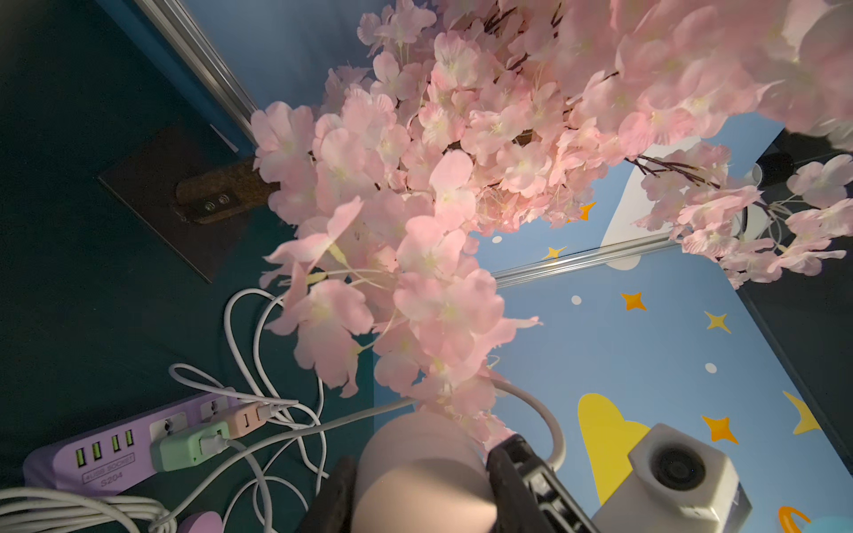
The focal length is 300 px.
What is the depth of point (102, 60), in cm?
30.6
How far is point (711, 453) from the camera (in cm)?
14.0
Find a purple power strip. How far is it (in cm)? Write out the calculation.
Location: (69, 454)
Edges: (123, 419), (144, 479)
Apparent span = sqrt((144 - 123)**2 + (479 - 419)**2) = 64 px
Physical span ~ 5.0 cm
Depth = focal length * physical span / apparent span = 300 * 5.0 / 64 = 23.4 cm
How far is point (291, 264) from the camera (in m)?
0.109
